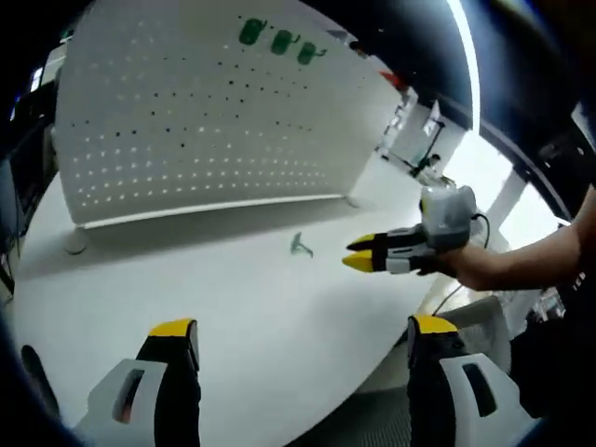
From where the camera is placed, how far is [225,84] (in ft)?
0.682

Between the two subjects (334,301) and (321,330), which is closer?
(321,330)

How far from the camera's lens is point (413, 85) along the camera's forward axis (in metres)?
3.157

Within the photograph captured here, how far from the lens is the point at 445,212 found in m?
0.185

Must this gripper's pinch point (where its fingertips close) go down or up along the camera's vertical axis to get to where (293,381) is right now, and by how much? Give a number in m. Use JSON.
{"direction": "down", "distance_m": 0.128}

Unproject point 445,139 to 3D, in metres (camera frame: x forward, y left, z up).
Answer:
(3.788, -3.802, 2.328)

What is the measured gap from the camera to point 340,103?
34.4cm

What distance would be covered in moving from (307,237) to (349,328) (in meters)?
0.195

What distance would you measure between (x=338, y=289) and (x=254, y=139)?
0.949 feet

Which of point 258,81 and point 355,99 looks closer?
point 258,81

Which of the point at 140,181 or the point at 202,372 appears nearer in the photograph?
the point at 202,372

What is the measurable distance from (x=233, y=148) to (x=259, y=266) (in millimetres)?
195

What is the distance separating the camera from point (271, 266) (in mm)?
306

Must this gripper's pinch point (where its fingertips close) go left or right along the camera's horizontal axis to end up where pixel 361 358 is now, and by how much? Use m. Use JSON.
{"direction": "right", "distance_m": 0.090}

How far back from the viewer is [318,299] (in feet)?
0.949

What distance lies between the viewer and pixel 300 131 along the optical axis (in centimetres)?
34.7

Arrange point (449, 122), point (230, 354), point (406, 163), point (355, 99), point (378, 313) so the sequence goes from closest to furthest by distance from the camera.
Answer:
point (230, 354)
point (378, 313)
point (355, 99)
point (406, 163)
point (449, 122)

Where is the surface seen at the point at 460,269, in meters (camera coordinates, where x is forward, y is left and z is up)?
(0.201, -0.218, -0.057)

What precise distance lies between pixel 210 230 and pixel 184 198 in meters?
0.074

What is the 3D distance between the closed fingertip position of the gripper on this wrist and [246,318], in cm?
13.6

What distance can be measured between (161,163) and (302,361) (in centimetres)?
33.5

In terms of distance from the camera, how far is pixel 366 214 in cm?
58.0

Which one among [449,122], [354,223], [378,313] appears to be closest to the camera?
[378,313]

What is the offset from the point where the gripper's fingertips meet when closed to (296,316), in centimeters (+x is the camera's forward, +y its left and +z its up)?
(13.0, 0.3, -7.1)

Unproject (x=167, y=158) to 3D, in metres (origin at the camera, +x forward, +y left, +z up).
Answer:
(0.233, 0.198, 0.103)

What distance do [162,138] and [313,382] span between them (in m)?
0.375

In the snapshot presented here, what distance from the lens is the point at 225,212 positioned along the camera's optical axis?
35.8cm
